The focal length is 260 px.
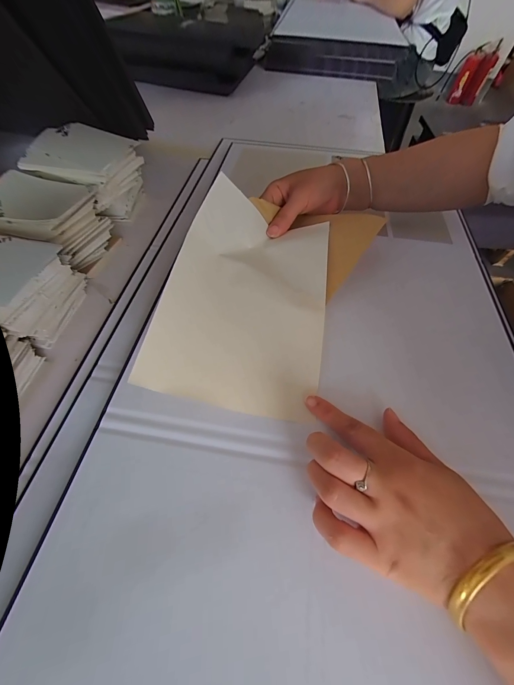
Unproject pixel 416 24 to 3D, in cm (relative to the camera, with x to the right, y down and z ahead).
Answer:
(57.6, -115.0, 94.8)

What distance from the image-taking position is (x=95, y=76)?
0.40m

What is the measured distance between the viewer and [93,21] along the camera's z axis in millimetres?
340

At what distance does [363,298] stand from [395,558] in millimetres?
242

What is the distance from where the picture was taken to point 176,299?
0.786 ft

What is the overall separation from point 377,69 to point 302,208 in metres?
0.81

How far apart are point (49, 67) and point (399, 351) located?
56.3 cm

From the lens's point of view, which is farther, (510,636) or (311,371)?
(311,371)

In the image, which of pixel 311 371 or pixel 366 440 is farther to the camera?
pixel 311 371

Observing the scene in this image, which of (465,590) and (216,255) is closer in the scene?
(465,590)

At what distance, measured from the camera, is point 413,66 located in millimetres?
1028

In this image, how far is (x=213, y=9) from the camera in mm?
994

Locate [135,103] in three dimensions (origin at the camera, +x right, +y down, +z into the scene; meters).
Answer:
(-0.209, -0.413, 0.453)

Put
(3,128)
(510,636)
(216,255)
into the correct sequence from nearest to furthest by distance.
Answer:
(510,636)
(216,255)
(3,128)

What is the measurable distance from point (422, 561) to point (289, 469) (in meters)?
0.09

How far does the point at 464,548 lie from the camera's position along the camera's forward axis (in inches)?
5.97

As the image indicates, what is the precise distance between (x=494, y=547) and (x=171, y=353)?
24.4 centimetres

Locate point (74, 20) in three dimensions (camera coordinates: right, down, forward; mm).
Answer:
(-229, -405, 330)

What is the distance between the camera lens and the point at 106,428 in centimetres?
22.3

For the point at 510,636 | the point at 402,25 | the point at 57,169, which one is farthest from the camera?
the point at 402,25

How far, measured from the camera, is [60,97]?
394 mm

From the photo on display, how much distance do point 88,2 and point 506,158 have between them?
0.52m

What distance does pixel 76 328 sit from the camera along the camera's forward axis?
0.985ft
